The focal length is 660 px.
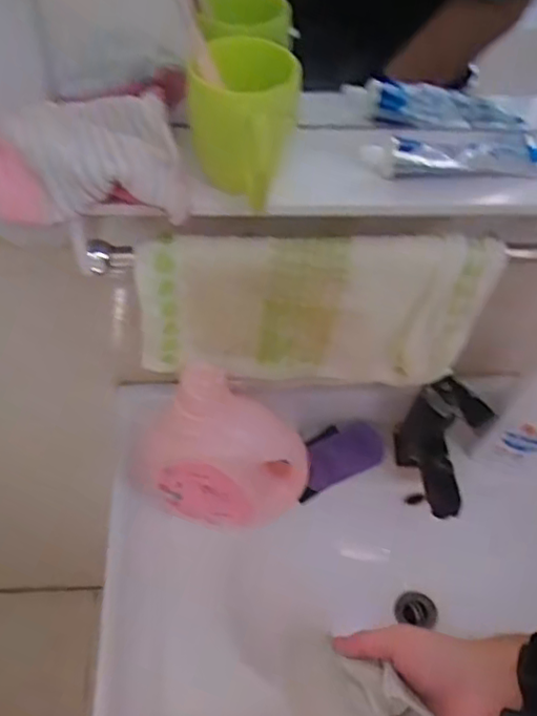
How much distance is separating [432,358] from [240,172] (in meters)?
0.32

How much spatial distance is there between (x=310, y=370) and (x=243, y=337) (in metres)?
0.10

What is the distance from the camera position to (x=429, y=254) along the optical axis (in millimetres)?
617

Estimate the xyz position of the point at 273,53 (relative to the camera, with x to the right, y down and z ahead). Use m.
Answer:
(0.004, -0.234, 0.517)

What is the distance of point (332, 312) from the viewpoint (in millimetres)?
655

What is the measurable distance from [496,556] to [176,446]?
48.2 cm

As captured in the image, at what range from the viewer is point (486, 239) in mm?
621

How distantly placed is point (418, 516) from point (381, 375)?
28.3 centimetres

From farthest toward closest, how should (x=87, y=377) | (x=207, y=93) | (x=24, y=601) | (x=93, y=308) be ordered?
(x=24, y=601) → (x=87, y=377) → (x=93, y=308) → (x=207, y=93)

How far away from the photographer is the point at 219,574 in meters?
0.88

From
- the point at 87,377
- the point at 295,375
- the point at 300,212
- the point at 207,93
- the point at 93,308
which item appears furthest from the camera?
the point at 87,377

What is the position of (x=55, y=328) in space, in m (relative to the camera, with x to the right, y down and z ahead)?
(-0.277, -0.038, 0.861)

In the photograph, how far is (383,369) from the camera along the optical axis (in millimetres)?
729

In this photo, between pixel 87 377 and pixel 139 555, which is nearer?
pixel 139 555

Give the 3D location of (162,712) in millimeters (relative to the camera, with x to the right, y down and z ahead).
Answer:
(-114, 381, 691)

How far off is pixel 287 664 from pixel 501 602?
1.392ft

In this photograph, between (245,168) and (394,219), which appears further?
(394,219)

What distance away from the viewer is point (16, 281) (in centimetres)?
78.2

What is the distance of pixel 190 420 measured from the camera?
661 mm

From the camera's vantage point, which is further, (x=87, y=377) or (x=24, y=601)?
(x=24, y=601)

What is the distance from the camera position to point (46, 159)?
1.629ft

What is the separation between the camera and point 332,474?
35.43 inches

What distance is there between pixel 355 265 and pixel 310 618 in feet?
1.79
